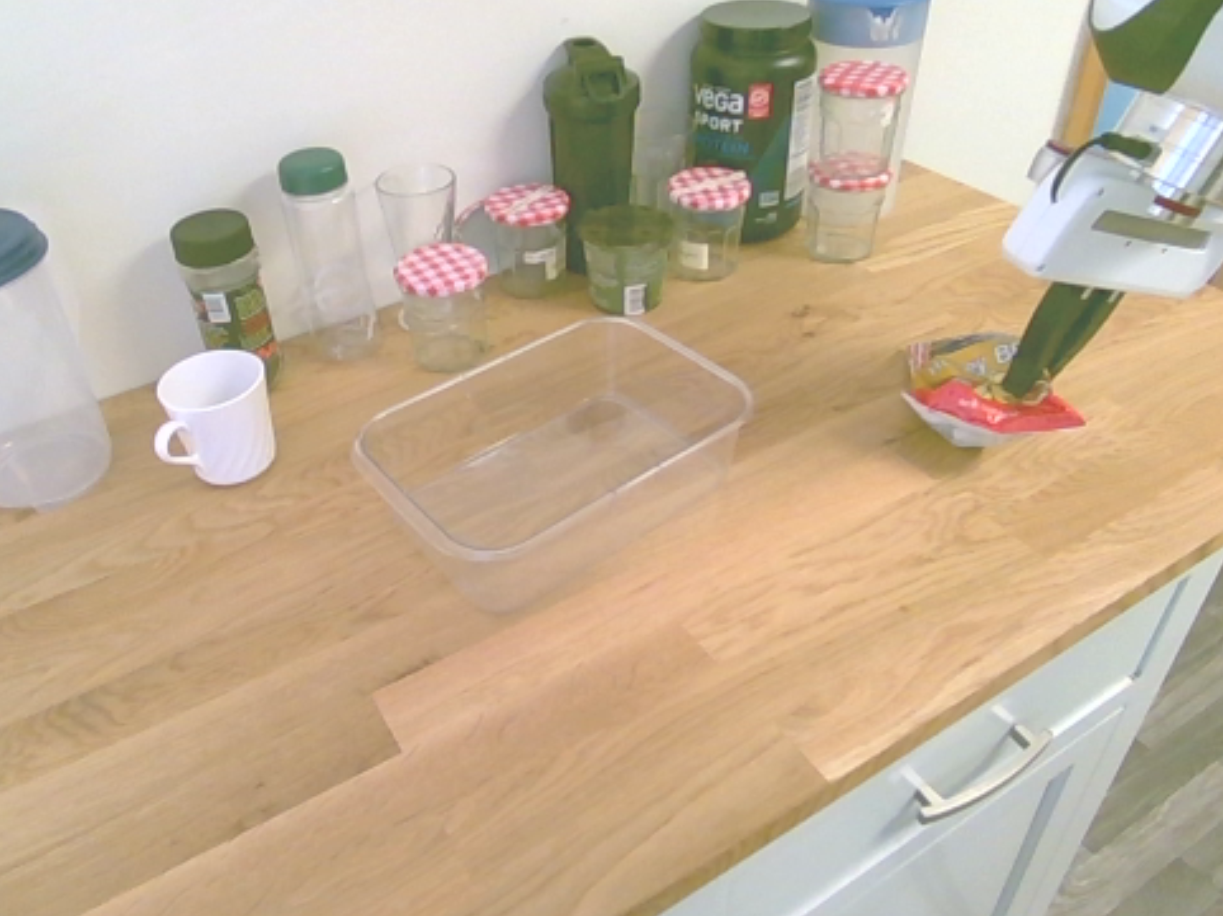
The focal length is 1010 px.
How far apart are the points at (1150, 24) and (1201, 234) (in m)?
0.24
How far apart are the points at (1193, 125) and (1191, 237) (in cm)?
10.6
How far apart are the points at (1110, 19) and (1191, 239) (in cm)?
23.1
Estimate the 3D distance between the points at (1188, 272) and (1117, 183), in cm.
14.2
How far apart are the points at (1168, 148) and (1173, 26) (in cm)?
14.3
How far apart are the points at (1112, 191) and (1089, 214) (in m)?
0.02
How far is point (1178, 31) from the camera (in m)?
0.52
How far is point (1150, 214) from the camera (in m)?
0.67
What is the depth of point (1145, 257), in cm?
68.8
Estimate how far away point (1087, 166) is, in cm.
63.1
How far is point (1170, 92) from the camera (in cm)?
55.9
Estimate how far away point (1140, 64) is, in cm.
54.1
